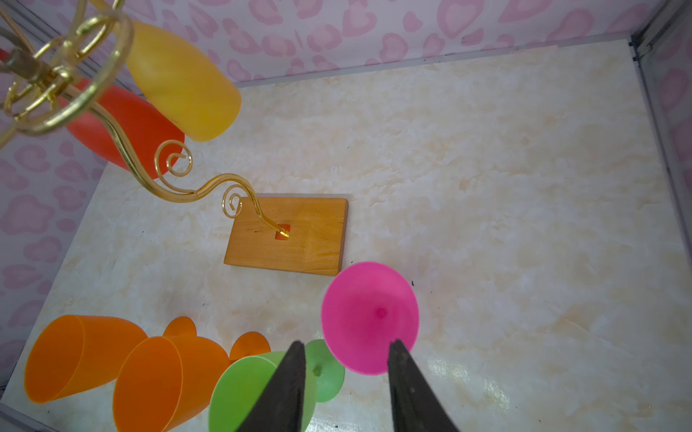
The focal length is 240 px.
From where the picture was taken, the surface at 269,141 is about 51.5 cm away.
The camera is separated from the surface at 399,384 by 7.4 cm.
The camera is separated from the surface at 305,412 by 21.2 cm.
The direct distance between the surface at 209,23 and the surface at 269,141 works out to 25.6 cm.
